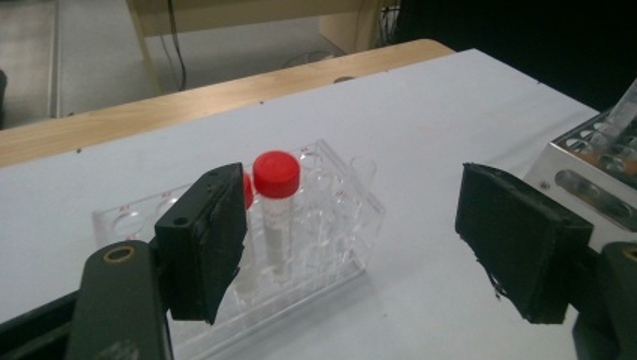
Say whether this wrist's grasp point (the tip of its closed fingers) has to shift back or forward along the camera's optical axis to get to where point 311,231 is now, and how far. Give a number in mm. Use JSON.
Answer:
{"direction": "forward", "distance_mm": 79}

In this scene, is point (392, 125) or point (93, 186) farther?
point (392, 125)

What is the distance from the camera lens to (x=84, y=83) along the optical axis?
1.67 meters

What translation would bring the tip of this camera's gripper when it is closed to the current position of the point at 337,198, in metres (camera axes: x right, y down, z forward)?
(0.002, 0.010, 0.095)

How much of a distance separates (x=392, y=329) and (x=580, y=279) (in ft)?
0.58

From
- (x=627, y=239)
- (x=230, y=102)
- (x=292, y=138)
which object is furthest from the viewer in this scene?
(x=230, y=102)

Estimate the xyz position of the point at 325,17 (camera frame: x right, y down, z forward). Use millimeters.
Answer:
(47, -1102, 2195)

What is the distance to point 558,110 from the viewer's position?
1.424ft

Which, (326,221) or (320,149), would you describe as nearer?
(326,221)

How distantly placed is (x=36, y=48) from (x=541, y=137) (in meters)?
2.56

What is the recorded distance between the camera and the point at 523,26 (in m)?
0.95

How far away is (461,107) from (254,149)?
0.28 m

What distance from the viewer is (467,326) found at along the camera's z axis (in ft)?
0.74

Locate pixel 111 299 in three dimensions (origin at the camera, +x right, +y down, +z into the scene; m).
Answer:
(-0.034, 0.019, 0.053)

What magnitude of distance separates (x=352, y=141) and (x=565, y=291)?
300 mm

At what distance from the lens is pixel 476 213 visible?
92 mm

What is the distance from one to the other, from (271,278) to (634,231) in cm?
26.0

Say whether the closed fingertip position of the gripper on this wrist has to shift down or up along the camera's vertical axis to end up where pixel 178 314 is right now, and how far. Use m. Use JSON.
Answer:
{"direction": "down", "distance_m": 0.028}

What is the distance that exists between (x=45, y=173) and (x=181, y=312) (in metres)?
0.32

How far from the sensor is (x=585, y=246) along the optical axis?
0.07 meters

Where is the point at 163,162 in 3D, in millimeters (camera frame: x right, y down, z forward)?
(-153, -17, 320)

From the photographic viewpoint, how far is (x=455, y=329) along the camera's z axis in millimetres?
224

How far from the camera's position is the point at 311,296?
0.23 m

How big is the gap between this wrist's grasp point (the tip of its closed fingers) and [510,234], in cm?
5.1

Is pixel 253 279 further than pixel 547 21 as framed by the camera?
No

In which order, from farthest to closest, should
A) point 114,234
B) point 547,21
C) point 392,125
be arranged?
point 547,21
point 392,125
point 114,234

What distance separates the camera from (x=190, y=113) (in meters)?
0.41
